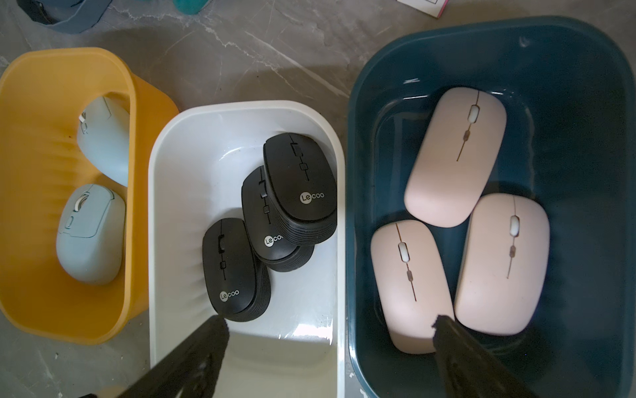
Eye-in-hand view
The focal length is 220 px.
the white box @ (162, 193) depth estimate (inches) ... 7.6
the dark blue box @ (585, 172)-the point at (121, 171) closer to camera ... dark blue box @ (585, 172)
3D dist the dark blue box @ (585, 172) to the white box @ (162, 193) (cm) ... 31.8
